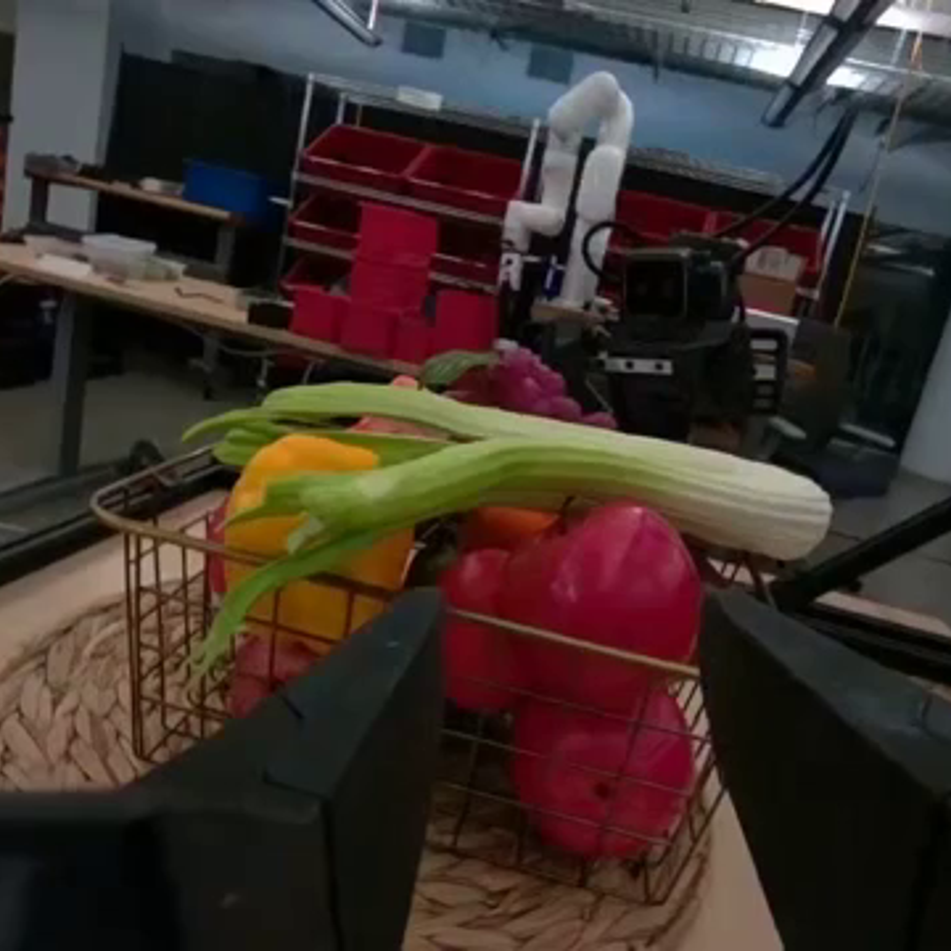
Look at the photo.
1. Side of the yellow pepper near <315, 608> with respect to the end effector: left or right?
The yellow pepper near <315, 608>? left.
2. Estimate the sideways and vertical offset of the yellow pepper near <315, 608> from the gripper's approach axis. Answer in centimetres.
Go 8.2 cm left and 10.0 cm down.
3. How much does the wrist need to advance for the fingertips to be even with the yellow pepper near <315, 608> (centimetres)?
19.1 cm along the approach axis.
